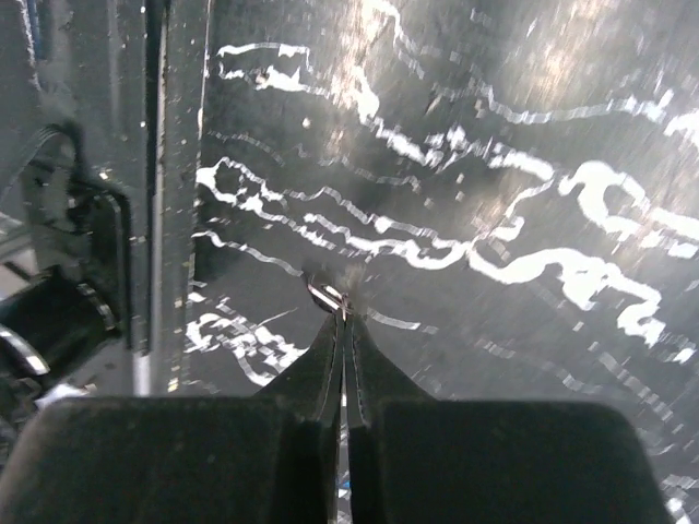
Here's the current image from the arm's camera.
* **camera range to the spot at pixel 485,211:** 19.5 cm.
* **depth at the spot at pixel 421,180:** 19.6 cm.
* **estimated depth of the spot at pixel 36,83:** 22.6 cm.
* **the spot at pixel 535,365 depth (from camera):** 22.8 cm.
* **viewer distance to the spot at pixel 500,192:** 18.9 cm.
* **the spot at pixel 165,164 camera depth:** 23.4 cm.
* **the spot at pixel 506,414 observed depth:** 3.2 cm.
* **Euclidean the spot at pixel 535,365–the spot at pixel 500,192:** 9.9 cm.
